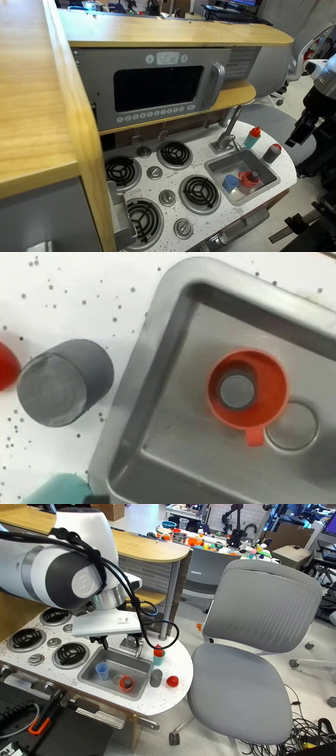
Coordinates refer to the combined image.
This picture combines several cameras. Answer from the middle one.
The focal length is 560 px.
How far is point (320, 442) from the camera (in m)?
0.423
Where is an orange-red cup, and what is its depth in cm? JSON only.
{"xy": [275, 393], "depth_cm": 37.9}
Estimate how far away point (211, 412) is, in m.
0.427
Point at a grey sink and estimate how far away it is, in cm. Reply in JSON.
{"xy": [199, 469], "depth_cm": 44.2}
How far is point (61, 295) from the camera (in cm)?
37.3
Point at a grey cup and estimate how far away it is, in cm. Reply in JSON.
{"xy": [55, 390], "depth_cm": 32.6}
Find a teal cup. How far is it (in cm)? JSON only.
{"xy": [63, 492], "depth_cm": 37.4}
